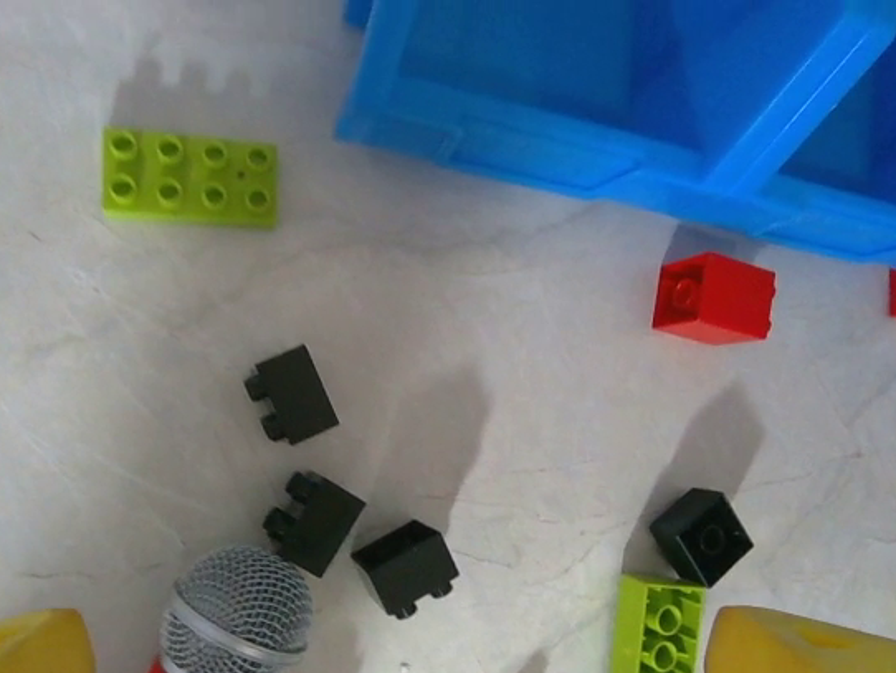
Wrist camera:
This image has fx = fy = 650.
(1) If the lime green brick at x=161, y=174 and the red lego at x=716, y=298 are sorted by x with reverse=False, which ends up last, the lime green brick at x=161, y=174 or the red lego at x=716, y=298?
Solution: the red lego
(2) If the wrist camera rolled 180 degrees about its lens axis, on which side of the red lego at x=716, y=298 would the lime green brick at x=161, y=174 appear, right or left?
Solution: right
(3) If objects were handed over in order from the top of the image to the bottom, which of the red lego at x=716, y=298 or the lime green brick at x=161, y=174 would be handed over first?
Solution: the lime green brick
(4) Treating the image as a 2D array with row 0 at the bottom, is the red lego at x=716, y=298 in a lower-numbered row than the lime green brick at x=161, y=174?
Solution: yes
